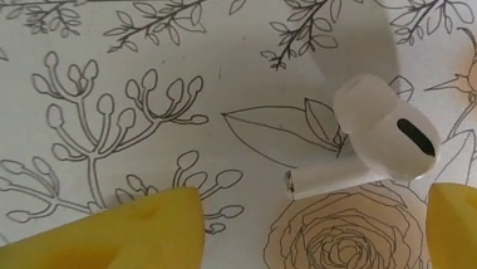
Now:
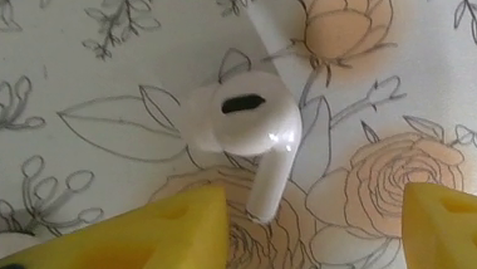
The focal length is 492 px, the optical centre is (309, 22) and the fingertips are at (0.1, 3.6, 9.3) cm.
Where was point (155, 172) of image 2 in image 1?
[301, 180]
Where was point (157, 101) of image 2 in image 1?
[318, 114]
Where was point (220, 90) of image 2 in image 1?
[379, 112]
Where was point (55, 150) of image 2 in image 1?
[212, 147]
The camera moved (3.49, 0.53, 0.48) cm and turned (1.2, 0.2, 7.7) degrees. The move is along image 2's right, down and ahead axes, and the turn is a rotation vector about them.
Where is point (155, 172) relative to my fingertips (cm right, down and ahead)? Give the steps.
Match in image 1: (301, 180)
Lens distortion: small
With the camera's turn undone = (301, 180) rotated by (-1.2, -0.2, -7.7) degrees = (321, 191)
Shift in x = 321 - 155 = 166 px
Pixels from centre = 321 - 309 = 12 px
Depth = (focal length * move right - pixels from centre * move ahead) / shift = (492 * 3.49 - 12 * 0.48) / 166 = (1717.08 - 5.76) / 166 = 1711.32 / 166 = 10.3 cm
Right of the camera = (x - centre x) * depth / focal length = (155 - 309) * 10.3 / 492 = -3.2 cm
Down from the camera = (y - centre y) * depth / focal length = (172 - 22) * 10.3 / 492 = 3.1 cm
Offset = (right, down, depth) - fingertips = (-3.2, 3.1, 10.3) - (0.1, 3.6, 9.3) = (-3.3, -0.5, 1.0) cm
Would closing now pinch that exact spot? maybe
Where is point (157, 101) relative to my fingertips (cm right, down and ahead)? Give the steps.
Match in image 1: (318, 114)
Lens distortion: small
With the camera's turn undone = (318, 114) rotated by (-1.2, -0.2, -7.7) degrees = (329, 123)
Shift in x = 329 - 157 = 172 px
Pixels from centre = 329 - 309 = 20 px
Depth = (focal length * move right - pixels from centre * move ahead) / shift = (492 * 3.49 - 20 * 0.48) / 172 = (1717.08 - 9.6) / 172 = 1707.48 / 172 = 9.9 cm
Right of the camera = (x - centre x) * depth / focal length = (157 - 309) * 9.9 / 492 = -3.1 cm
Down from the camera = (y - centre y) * depth / focal length = (101 - 22) * 9.9 / 492 = 1.6 cm
Offset = (right, down, depth) - fingertips = (-3.1, 1.6, 9.9) - (0.1, 3.6, 9.3) = (-3.2, -2.0, 0.6) cm
Would closing now pinch that exact spot? maybe
